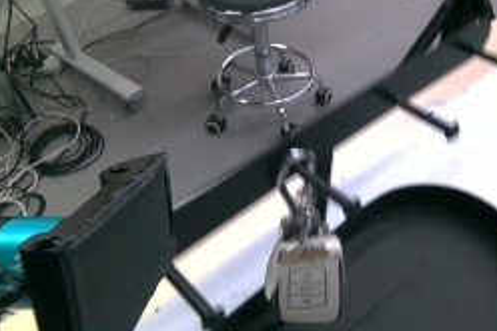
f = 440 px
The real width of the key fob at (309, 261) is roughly 3.6 centimeters.
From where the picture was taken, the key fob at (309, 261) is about 23.4 centimeters away.
